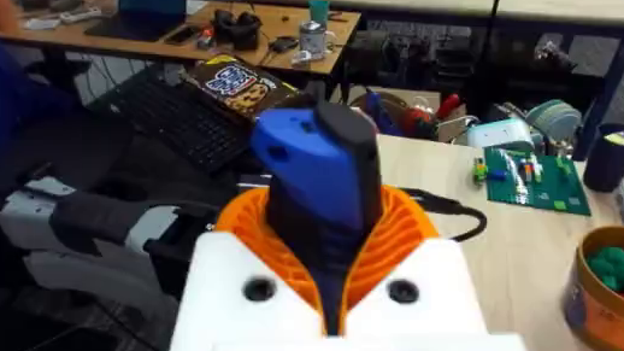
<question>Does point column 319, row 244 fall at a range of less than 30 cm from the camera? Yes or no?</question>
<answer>Yes</answer>
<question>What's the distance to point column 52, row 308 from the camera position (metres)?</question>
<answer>1.614 m</answer>
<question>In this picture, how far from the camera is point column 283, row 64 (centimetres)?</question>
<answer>145.4 cm</answer>
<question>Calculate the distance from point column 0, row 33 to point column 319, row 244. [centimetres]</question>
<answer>202.8 cm</answer>
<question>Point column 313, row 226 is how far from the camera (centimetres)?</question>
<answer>16.5 cm</answer>
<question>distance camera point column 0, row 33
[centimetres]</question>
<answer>170.1 cm</answer>
